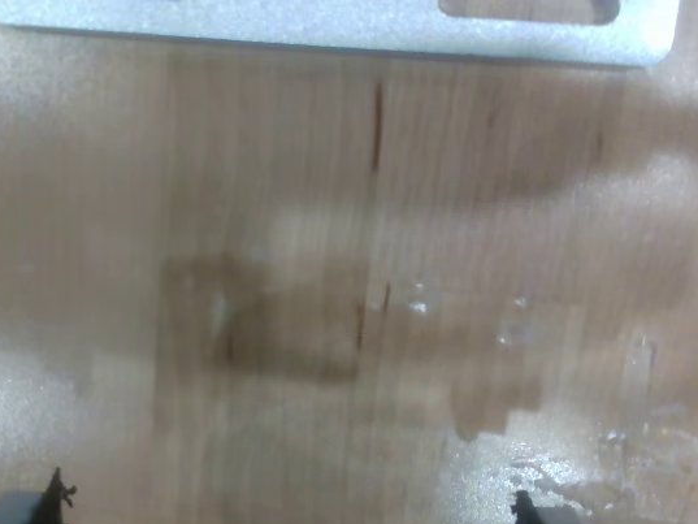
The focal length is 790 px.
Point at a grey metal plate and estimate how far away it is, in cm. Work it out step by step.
Pixel: (637, 38)
Edges: (105, 32), (673, 32)
Apparent size = 673 - 105 = 568 px
Real size: about 10.1 cm
Distance = focal length * real size / apparent size = 790 * 10.1 / 568 = 14.0 cm
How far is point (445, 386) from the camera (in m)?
0.161
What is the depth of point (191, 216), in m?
0.157
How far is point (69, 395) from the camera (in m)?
0.173
